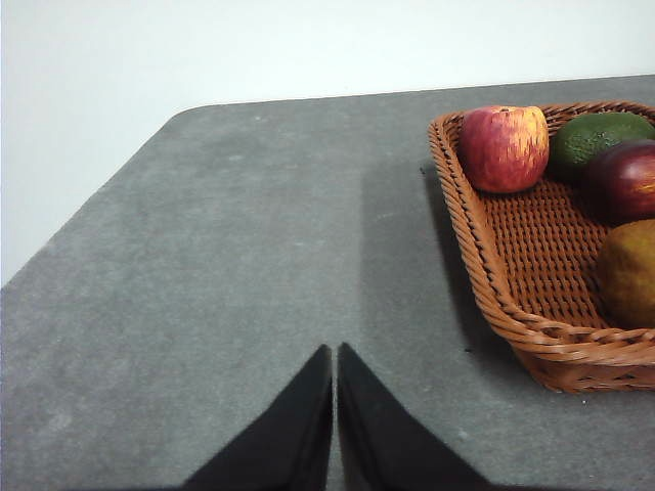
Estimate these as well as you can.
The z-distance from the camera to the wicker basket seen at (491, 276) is 9.0 inches.
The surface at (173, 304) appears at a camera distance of 12.8 inches.
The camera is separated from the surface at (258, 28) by 25.6 inches.
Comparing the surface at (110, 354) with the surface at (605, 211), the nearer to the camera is the surface at (110, 354).
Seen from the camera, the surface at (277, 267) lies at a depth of 13.9 inches.
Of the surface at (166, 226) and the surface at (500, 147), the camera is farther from the surface at (166, 226).
